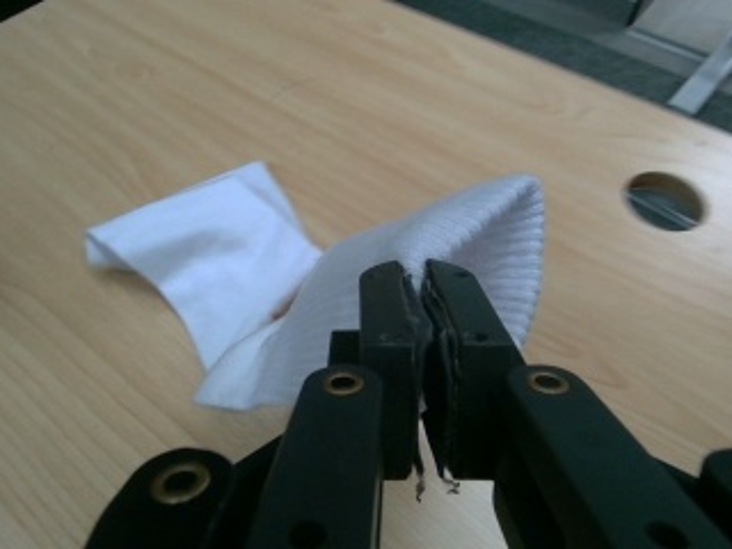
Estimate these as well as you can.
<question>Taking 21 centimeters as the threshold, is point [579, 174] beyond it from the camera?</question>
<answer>Yes</answer>
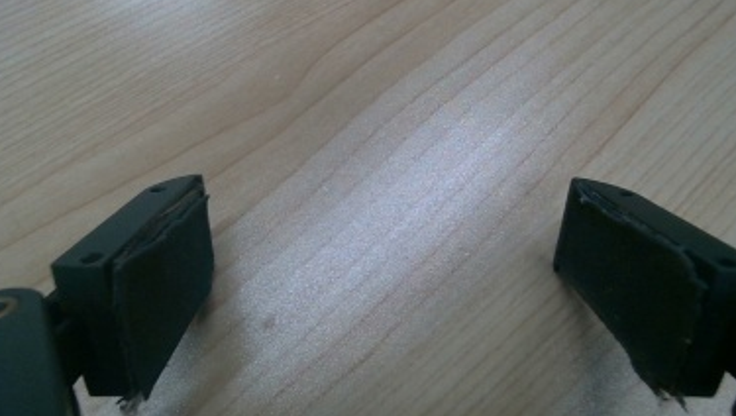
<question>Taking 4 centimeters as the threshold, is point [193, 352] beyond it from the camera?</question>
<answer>Yes</answer>
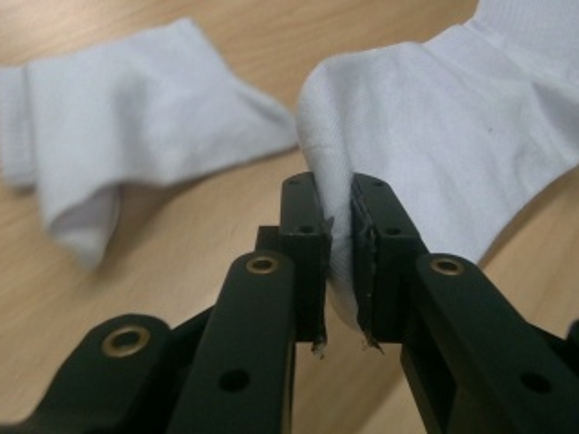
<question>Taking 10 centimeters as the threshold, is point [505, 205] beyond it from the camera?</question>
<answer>Yes</answer>
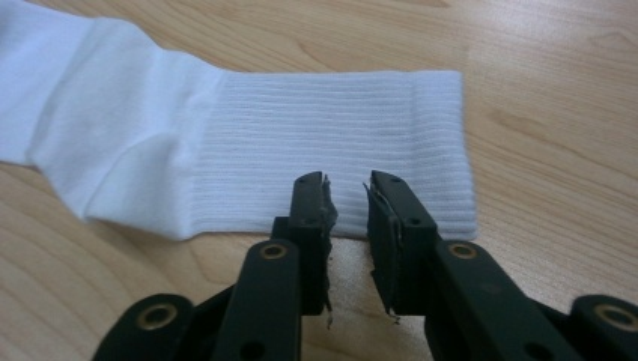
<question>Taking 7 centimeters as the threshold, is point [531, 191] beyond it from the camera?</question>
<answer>Yes</answer>
